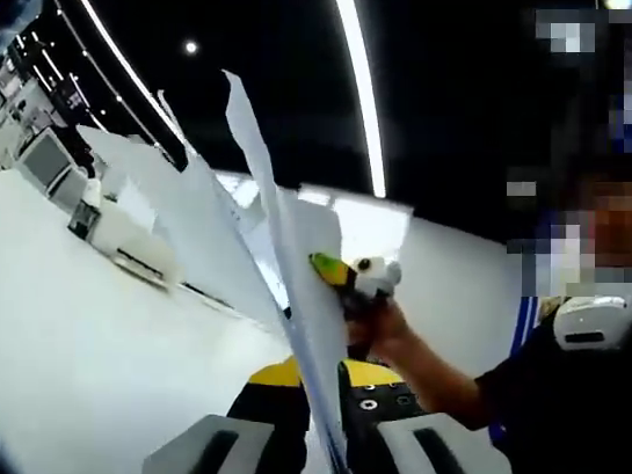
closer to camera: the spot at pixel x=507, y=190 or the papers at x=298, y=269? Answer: the papers at x=298, y=269
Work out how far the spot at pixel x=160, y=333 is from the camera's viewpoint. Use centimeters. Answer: 32.4 cm
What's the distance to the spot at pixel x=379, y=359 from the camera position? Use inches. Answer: 12.9 in
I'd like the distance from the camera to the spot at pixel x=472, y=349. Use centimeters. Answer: 195.0 cm
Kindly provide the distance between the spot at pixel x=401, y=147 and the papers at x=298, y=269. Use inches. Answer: 107.9 in
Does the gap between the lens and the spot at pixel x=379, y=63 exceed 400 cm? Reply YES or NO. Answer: NO
